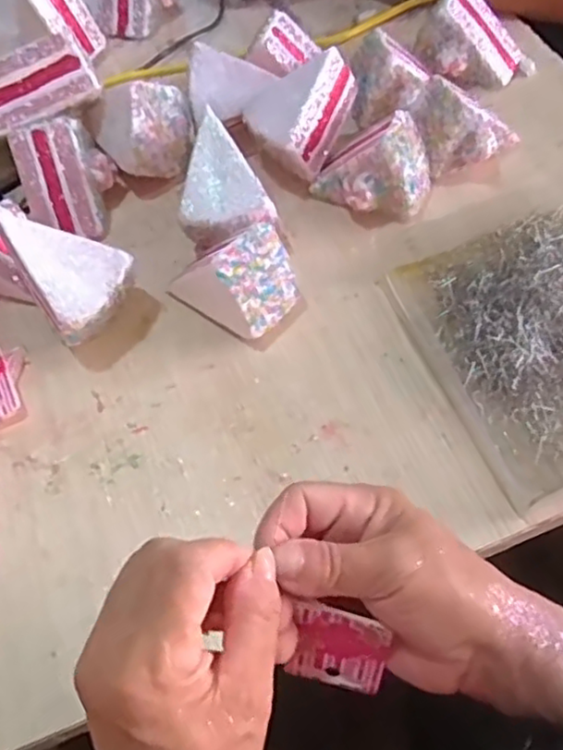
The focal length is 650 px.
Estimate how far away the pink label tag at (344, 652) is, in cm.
30.0
